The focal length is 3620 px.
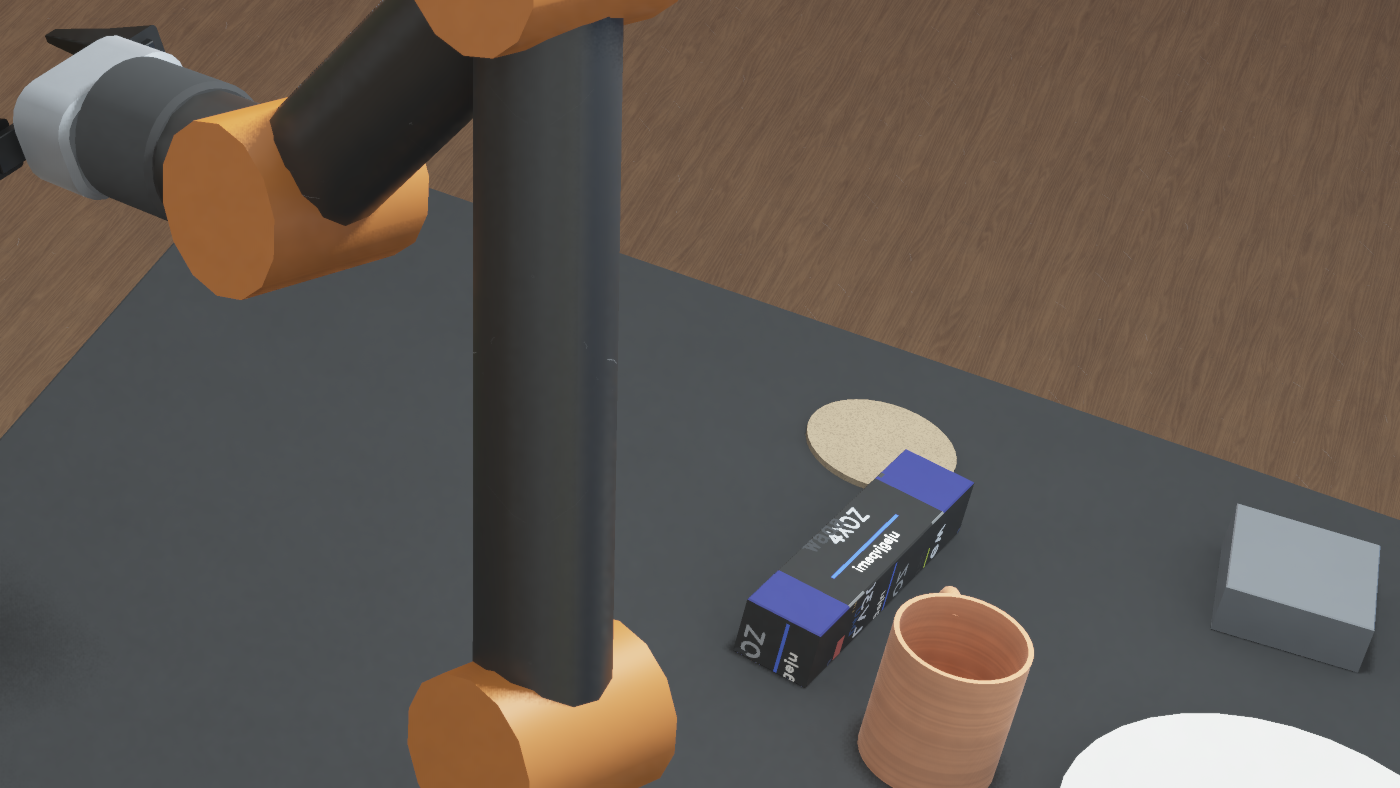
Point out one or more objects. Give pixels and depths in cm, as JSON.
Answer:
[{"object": "coaster", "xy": [872, 439], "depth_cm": 222.0}, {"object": "box", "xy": [1297, 588], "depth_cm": 213.3}]

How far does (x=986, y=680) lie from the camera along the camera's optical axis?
6.262ft

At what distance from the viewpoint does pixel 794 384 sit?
226.0cm

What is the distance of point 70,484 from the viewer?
201.6 centimetres

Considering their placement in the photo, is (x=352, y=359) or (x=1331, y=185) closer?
(x=352, y=359)

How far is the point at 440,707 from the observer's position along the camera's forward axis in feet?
5.573

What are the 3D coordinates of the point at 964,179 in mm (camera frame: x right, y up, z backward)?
(319, 259, -4371)

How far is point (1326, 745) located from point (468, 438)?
52.7 centimetres

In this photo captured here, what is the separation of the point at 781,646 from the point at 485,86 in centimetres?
52.0

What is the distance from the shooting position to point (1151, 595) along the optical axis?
2.154m

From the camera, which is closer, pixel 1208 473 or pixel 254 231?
pixel 254 231

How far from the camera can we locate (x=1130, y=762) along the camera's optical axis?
199.2 cm

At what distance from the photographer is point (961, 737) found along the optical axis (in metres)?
1.925

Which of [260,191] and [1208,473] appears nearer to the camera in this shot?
[260,191]

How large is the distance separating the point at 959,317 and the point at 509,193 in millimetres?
2540

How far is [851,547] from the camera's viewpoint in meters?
2.061

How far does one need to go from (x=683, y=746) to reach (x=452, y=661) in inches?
5.26

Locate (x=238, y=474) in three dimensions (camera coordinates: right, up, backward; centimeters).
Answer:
(-26.2, -4.6, -205.8)
